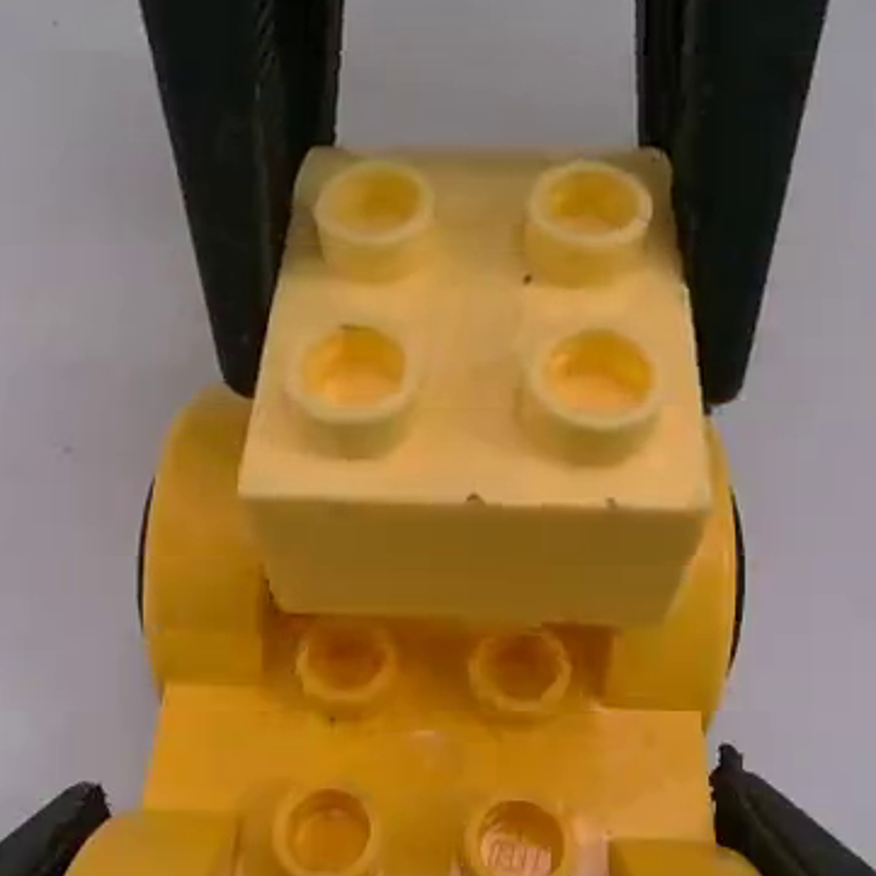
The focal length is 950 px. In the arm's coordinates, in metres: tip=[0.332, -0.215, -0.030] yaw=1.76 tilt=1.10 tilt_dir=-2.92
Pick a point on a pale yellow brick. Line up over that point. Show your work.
Pale yellow brick: pixel (471, 297)
Where the gripper would land: (411, 831)
Error right in the picture ~ 0.008 m
Error up in the picture ~ 0.027 m
Picture right, in the arm's axes = (cos(yaw), sin(yaw)) = (cos(1.76), sin(1.76)) = (-0.188, 0.982)
Picture up, in the arm's axes = (-sin(yaw), cos(yaw)) = (-0.982, -0.188)
Move = error right * picture right + error up * picture up = 0.008 * (-0.188, 0.982) + 0.027 * (-0.982, -0.188) = (-0.028, 0.003) m
Goal = tip + move = (0.332, -0.215) + (-0.028, 0.003) = (0.304, -0.212) m
Length of the move = sqrt((-0.028)**2 + 0.003**2) = 0.028 m
Lined up to begin with (within 0.02 m)? 0.028 >= 0.02, so no
